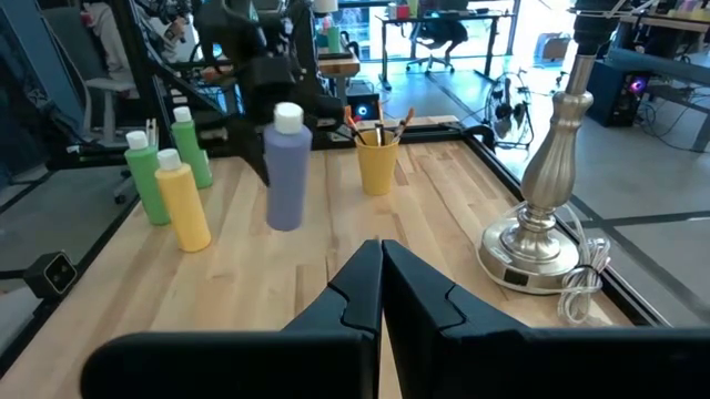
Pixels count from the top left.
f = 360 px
(1) Depth check: is point 109,317 in front of point 621,208 from the camera's point of view? Answer yes or no.
Solution: Yes.
(2) Estimate the depth separation of point 647,208 relative to point 407,157. Give it in cm.
Solution: 122.4 cm.
(3) Which is nearest the camera out of point 580,190 and point 173,268?
Solution: Point 173,268.
(4) Estimate, in the real 3D scene, the distance from point 621,208 to point 647,208. Give it in cm.
Solution: 14.3 cm.
(5) What is the depth value of point 249,38 (cm)?
Solution: 41.8 cm.
(6) Say how far point 249,38 is from point 407,157. Give it in cm.
Solution: 49.0 cm.
